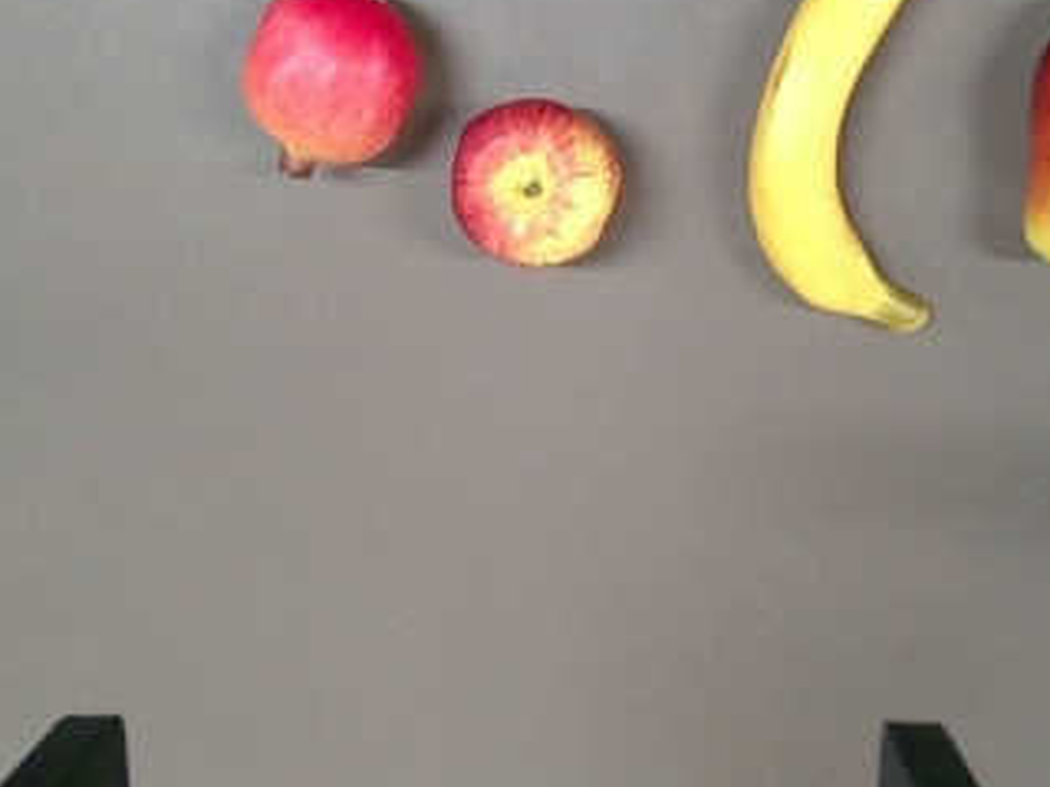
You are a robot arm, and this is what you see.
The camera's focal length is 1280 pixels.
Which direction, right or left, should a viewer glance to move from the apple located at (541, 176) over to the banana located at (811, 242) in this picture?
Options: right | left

right

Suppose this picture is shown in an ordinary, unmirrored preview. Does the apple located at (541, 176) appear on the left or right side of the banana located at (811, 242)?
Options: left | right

left

